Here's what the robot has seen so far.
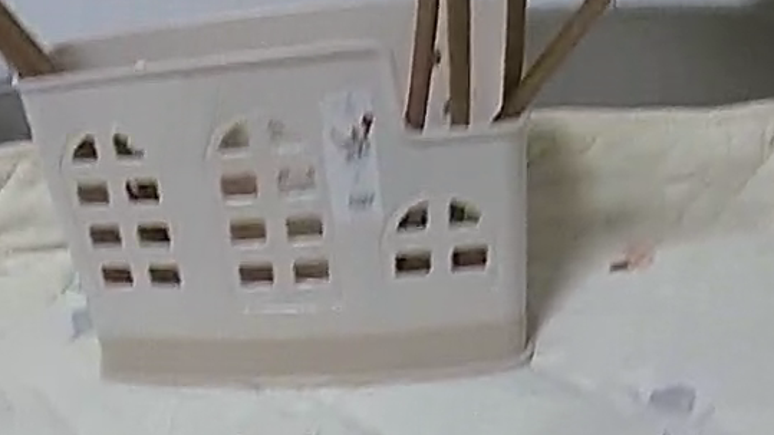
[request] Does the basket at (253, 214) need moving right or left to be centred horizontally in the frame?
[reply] right
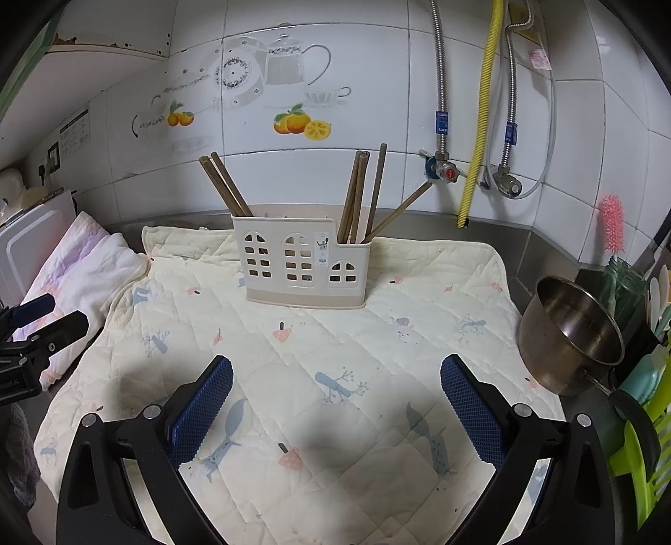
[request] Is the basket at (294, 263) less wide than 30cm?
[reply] yes
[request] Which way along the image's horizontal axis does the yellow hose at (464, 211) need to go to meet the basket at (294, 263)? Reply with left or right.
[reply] left
